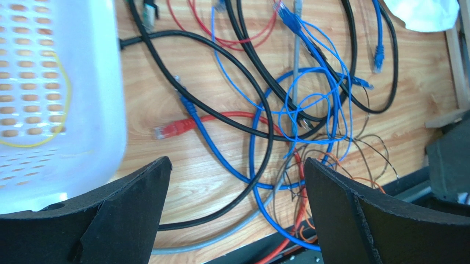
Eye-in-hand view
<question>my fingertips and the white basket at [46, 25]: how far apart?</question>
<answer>~21.0 cm</answer>
